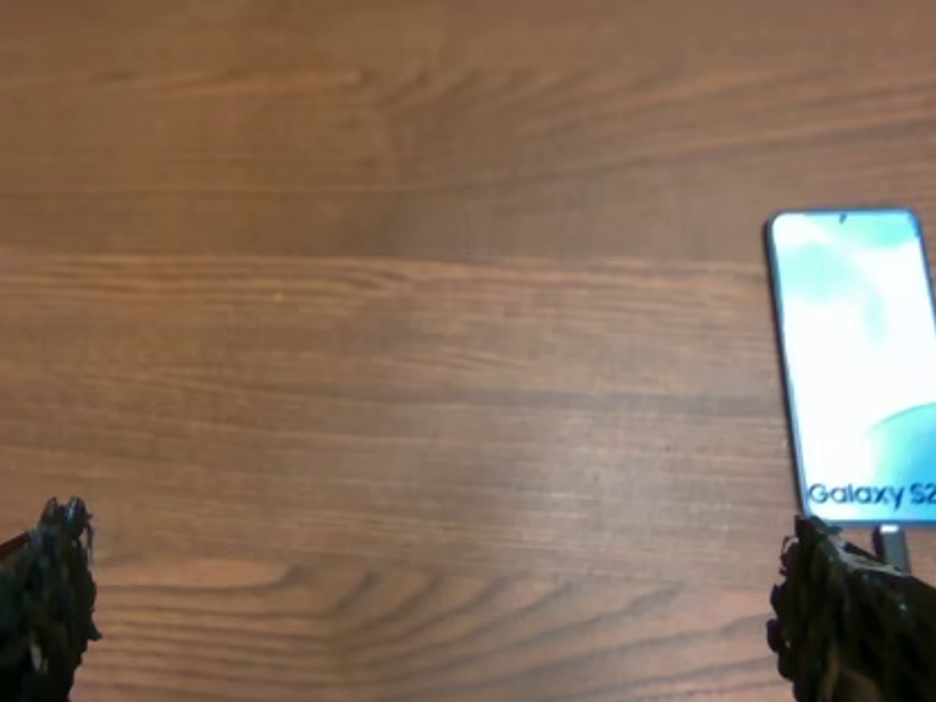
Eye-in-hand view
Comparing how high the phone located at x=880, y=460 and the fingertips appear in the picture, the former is higher.
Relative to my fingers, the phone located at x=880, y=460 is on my right.
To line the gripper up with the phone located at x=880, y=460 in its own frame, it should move 20.5 cm right and 14.3 cm down.
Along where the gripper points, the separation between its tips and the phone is 20.5 cm.
